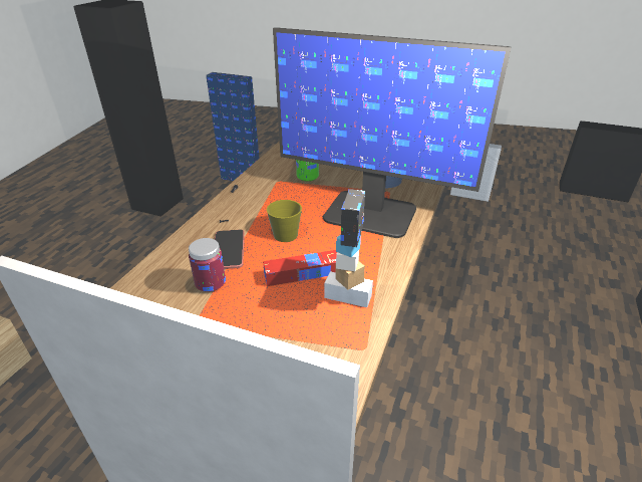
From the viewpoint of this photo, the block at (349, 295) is 92.9 cm away.
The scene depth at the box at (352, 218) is 80.3 cm.
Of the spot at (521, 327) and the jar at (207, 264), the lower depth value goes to the jar at (207, 264).
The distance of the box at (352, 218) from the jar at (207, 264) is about 32.2 cm.
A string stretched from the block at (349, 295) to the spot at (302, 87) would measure 51.3 cm.
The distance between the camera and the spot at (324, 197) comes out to 129.4 cm.
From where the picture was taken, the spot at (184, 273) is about 102.2 cm away.
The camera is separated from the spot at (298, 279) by 99.6 cm.
